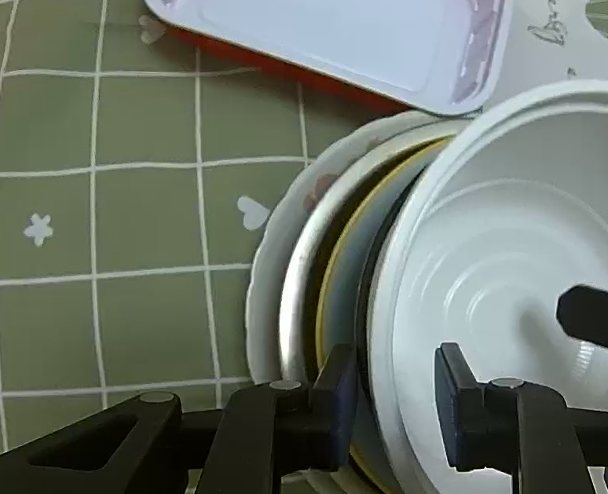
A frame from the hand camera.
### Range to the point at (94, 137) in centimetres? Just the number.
25.6

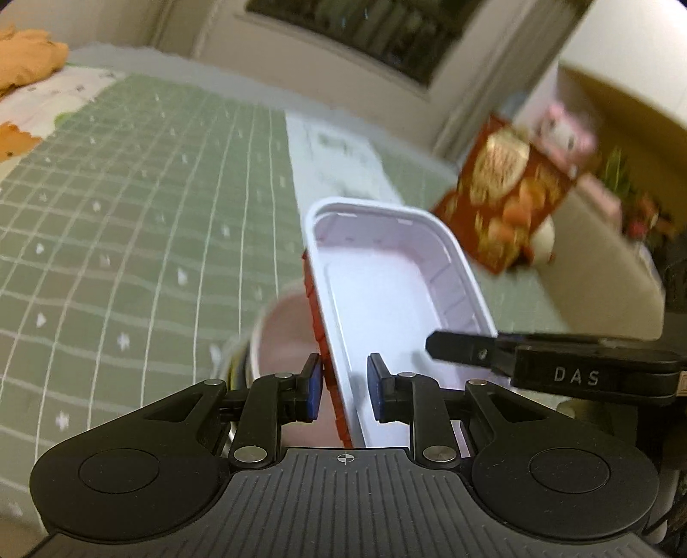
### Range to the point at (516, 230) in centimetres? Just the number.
72.5

